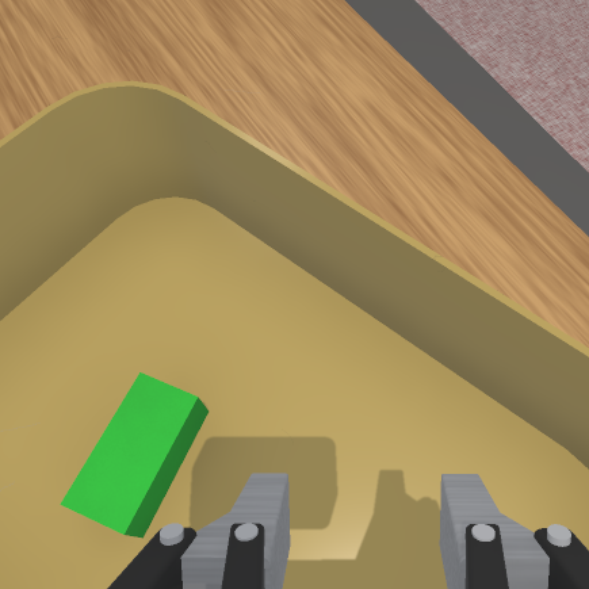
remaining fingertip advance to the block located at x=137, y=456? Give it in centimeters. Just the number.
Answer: 6.4
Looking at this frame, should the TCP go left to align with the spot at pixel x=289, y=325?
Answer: Yes.
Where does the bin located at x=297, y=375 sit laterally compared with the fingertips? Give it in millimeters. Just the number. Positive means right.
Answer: -30
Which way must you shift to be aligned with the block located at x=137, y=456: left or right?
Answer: left
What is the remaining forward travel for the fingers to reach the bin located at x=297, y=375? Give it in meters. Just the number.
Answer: 0.109
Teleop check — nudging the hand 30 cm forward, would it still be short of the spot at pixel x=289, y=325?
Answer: No.
